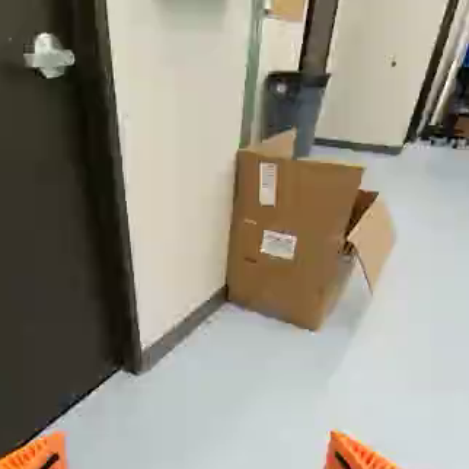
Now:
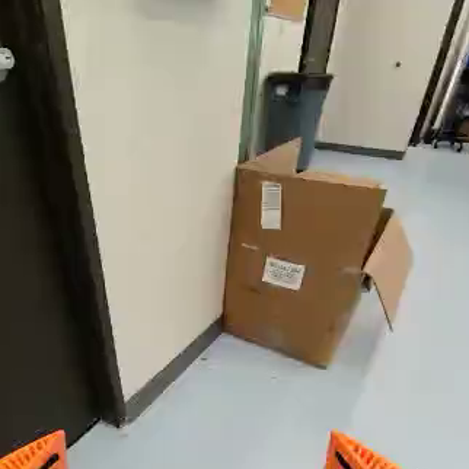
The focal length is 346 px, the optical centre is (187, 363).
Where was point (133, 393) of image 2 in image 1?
[149, 347]
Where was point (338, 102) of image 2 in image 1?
[337, 99]
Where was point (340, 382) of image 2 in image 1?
[327, 344]
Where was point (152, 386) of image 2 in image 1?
[165, 342]
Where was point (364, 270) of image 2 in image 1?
[348, 239]
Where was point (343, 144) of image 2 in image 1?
[342, 141]
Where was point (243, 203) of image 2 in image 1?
[244, 182]
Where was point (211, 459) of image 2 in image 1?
[216, 396]
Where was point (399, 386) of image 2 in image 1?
[380, 344]
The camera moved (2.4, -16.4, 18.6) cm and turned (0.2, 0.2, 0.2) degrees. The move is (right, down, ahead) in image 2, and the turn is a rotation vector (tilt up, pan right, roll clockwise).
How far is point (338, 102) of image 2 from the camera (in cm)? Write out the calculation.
Match in image 1: (337, 99)
Lens distortion: too large to triangulate
Depth ≈ 437.9 cm
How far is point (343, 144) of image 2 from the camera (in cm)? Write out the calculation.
Match in image 1: (342, 141)
Lens distortion: small
With the camera's turn undone = (342, 141) rotated by (-0.2, -0.2, -0.2) degrees = (339, 143)
Disparity in x = 339 - 343 = -4 px, too small to triangulate
Depth ≈ 461.8 cm
